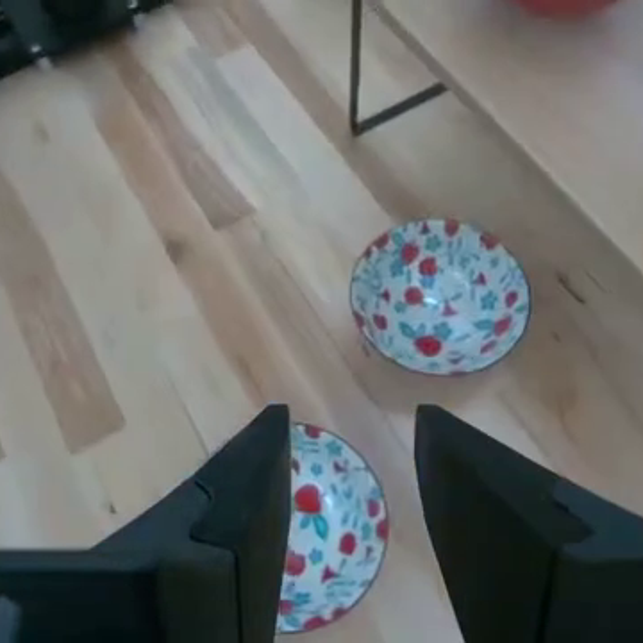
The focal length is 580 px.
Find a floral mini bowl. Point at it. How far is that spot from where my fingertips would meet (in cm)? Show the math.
Where the fingertips would meet: at (353, 423), depth ≈ 10.9 cm
Floral mini bowl: at (440, 286), depth ≈ 44.2 cm
Forward = object depth − fingertip depth = 44.2 − 10.9 = 33.3 cm
Right of the fingertips ≈ 9.9 cm
Down from the fingertips ≈ -4.7 cm
Total distance = √(forward² + right² + down²) = √(33.3² + 9.9² + (-4.7)²) = 35.1 cm
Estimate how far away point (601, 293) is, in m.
0.44
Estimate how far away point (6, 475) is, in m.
0.42
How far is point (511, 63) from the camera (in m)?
0.35
